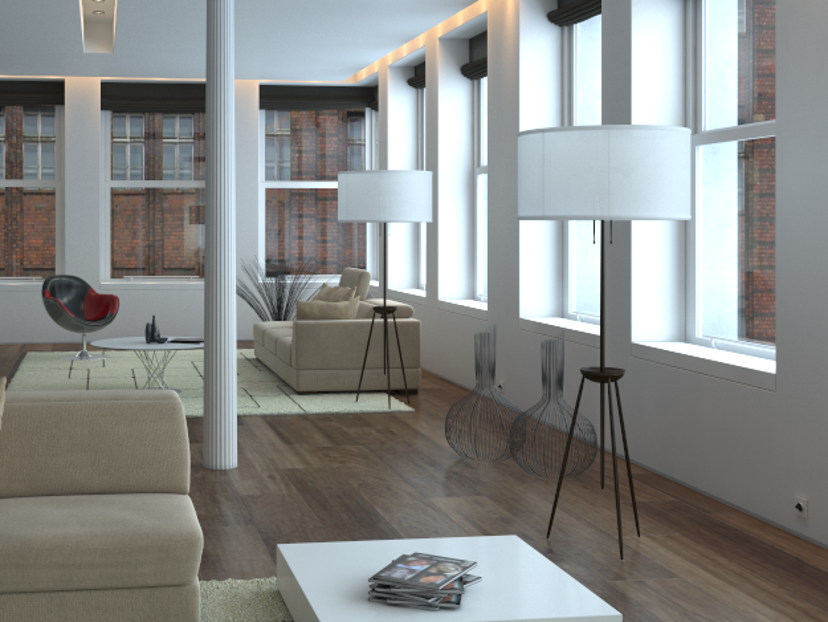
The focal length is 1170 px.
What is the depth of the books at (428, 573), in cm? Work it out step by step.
Edge pixels: (390, 566), (460, 577)
Real size ≈ 22.2 cm
Apparent size = √((460 − 390)² + (577 − 566)²) = 71 px
Distance from the camera = focal length × real size / apparent size = 1170 × 22.2 / 71 = 365.8 cm
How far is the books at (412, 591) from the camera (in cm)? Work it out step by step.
Edge pixels: (369, 587), (444, 595)
Real size ≈ 23.6 cm
Apparent size = √((444 − 369)² + (595 − 587)²) = 75 px
Distance from the camera = focal length × real size / apparent size = 1170 × 23.6 / 75 = 368.2 cm
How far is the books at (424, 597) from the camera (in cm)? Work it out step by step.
Edge pixels: (368, 589), (480, 580)
Real size ≈ 35.1 cm
Apparent size = √((480 − 368)² + (589 − 580)²) = 112 px
Distance from the camera = focal length × real size / apparent size = 1170 × 35.1 / 112 = 366.7 cm
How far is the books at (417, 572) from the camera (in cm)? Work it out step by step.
Edge pixels: (370, 580), (475, 564)
Real size ≈ 33.3 cm
Apparent size = √((475 − 370)² + (580 − 564)²) = 106 px
Distance from the camera = focal length × real size / apparent size = 1170 × 33.3 / 106 = 367.6 cm
